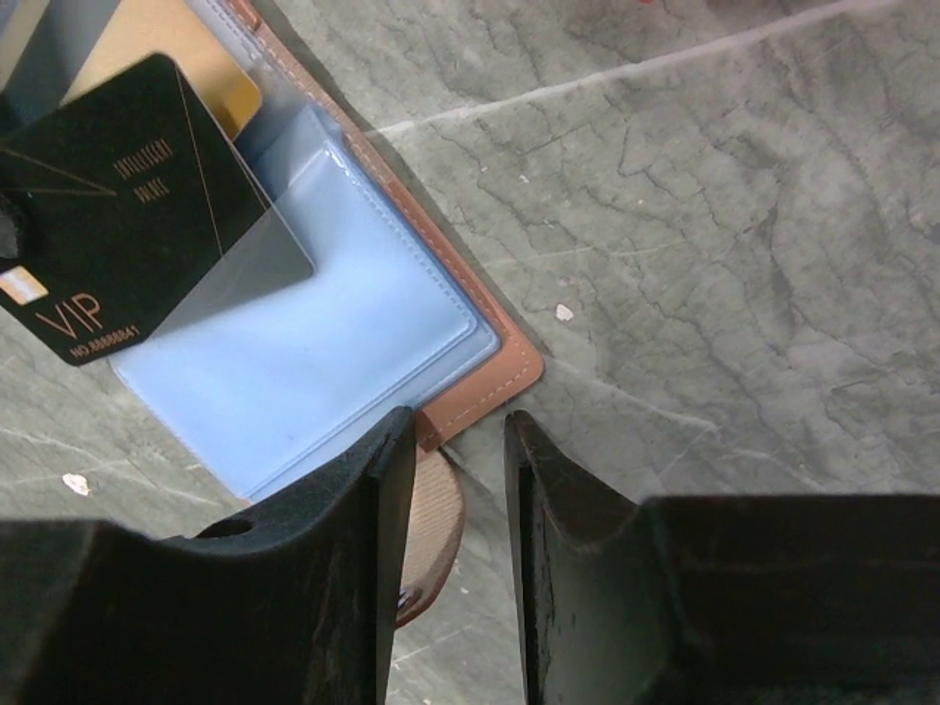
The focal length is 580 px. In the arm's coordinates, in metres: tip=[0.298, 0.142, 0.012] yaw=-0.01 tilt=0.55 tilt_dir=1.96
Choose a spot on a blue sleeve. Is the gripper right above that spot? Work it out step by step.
Blue sleeve: pixel (331, 360)
Going straight down, the gripper lands at: (469, 413)
Offset right in the image ~ -0.035 m
Offset up in the image ~ 0.014 m
Image right, in the arm's axes = (cos(yaw), sin(yaw)) = (cos(-0.01), sin(-0.01)) = (1.000, -0.010)
Image up, in the arm's axes = (-sin(yaw), cos(yaw)) = (0.010, 1.000)
Move = offset right * image right + offset up * image up = -0.035 * (1.000, -0.010) + 0.014 * (0.010, 1.000) = (-0.035, 0.014) m
Goal = tip + move = (0.298, 0.142) + (-0.035, 0.014) = (0.263, 0.156) m
Distance to move = sqrt((-0.035)**2 + 0.014**2) = 0.038 m
Lined up (within 0.02 m)? 0.038 >= 0.02, so no
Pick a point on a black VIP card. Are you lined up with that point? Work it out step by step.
Black VIP card: pixel (132, 206)
Going straight down, the gripper lands at: (469, 413)
Offset right in the image ~ -0.075 m
Offset up in the image ~ 0.052 m
Image right, in the arm's axes = (cos(yaw), sin(yaw)) = (cos(-0.01), sin(-0.01)) = (1.000, -0.010)
Image up, in the arm's axes = (-sin(yaw), cos(yaw)) = (0.010, 1.000)
Move = offset right * image right + offset up * image up = -0.075 * (1.000, -0.010) + 0.052 * (0.010, 1.000) = (-0.074, 0.053) m
Goal = tip + move = (0.298, 0.142) + (-0.074, 0.053) = (0.224, 0.195) m
Distance to move = sqrt((-0.074)**2 + 0.053**2) = 0.091 m
Lined up (within 0.02 m)? 0.091 >= 0.02, so no
